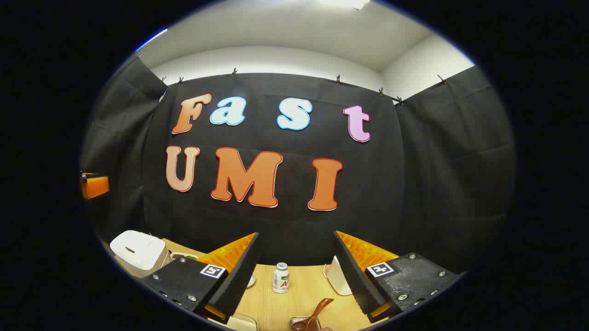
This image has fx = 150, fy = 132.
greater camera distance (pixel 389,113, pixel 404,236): pixel 389,113
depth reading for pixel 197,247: 0.653 meters
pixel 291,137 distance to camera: 0.777 meters
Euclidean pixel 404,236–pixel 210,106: 1.516 meters
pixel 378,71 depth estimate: 1.485 meters
